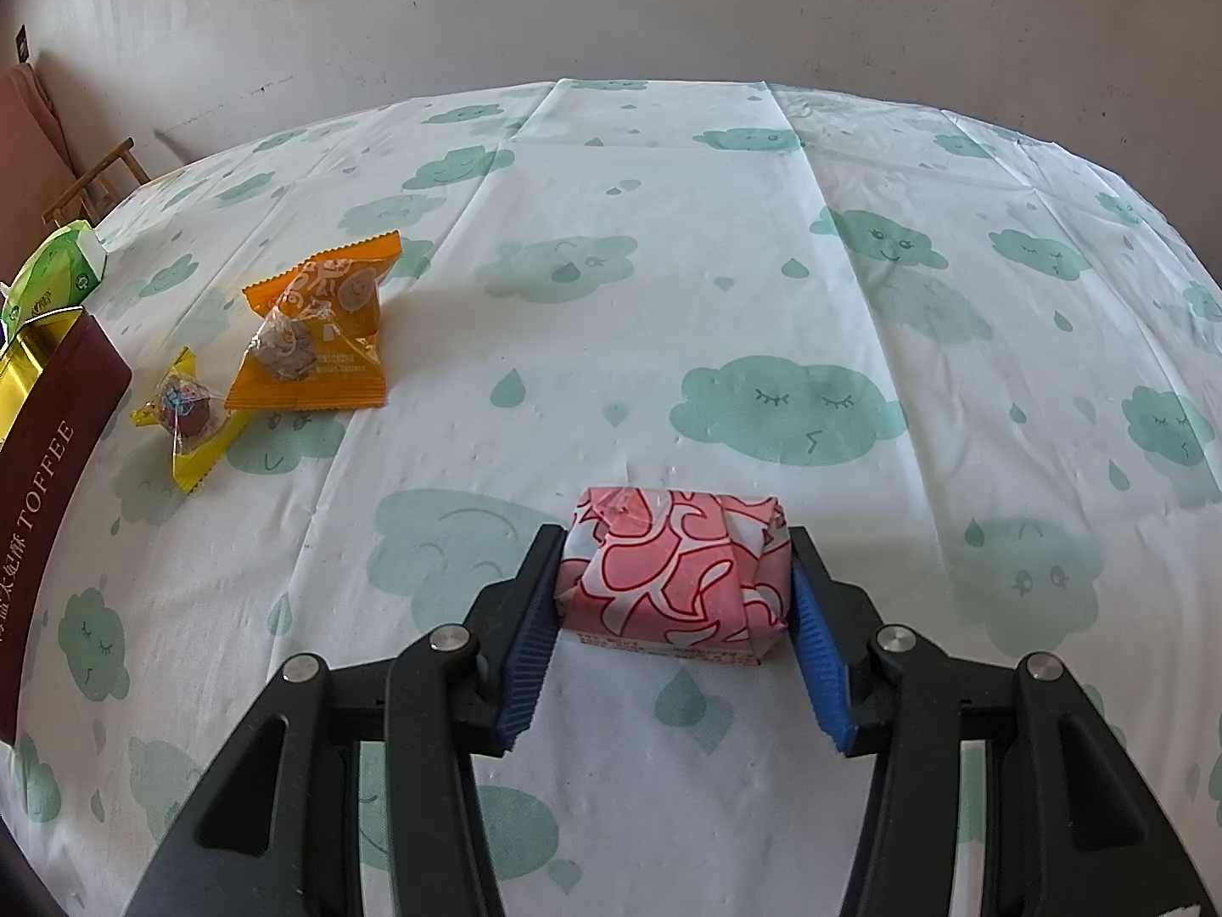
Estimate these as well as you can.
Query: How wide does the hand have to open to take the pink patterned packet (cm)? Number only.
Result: 4.7
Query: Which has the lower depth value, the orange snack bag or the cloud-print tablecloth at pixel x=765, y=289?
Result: orange snack bag
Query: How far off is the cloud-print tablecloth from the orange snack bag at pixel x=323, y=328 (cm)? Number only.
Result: 16.2
